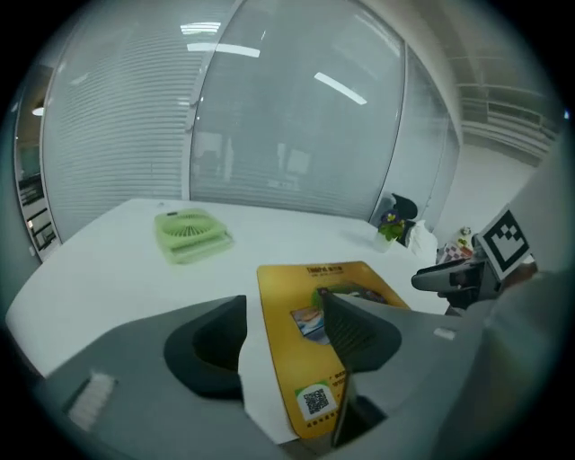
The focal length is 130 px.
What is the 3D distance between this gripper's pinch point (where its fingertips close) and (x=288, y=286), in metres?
0.111

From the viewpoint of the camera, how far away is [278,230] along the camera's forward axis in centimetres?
38.6

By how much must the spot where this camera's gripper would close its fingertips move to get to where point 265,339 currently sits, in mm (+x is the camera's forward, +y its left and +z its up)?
(22, 33, -75)

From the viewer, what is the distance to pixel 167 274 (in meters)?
0.169

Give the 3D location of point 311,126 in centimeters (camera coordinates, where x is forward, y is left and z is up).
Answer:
(47.3, -10.1, 42.4)

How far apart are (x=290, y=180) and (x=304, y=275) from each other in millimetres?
433

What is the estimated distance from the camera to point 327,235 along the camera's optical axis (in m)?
0.426

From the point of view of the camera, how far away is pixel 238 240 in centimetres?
30.0

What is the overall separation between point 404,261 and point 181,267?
624 mm

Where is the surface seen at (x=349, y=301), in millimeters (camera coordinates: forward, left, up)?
(70, -37, -42)

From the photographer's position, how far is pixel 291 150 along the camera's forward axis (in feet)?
1.643

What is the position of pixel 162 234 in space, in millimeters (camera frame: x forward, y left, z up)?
(198, 230, -10)

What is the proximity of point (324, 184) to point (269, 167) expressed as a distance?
278 mm

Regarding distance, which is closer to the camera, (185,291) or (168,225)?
(185,291)

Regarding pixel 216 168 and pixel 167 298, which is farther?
pixel 216 168

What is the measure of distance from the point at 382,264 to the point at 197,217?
0.502 metres

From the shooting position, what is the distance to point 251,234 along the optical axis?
33.6 centimetres

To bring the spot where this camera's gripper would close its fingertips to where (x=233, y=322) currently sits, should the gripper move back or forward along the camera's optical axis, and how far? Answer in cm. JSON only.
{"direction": "back", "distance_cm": 4.3}

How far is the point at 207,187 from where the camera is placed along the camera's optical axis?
46.7 centimetres

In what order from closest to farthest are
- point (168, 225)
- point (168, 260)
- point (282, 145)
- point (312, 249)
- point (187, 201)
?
point (168, 260) < point (168, 225) < point (312, 249) < point (187, 201) < point (282, 145)

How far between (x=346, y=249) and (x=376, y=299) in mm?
178

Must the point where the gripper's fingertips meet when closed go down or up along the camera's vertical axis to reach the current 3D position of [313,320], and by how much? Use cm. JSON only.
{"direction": "down", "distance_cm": 7.1}

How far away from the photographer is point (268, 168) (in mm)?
508

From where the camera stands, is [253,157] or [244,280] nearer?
[244,280]

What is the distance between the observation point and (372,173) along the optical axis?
0.682 m

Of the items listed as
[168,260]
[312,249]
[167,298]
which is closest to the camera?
[167,298]

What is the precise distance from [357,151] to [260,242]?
0.657m
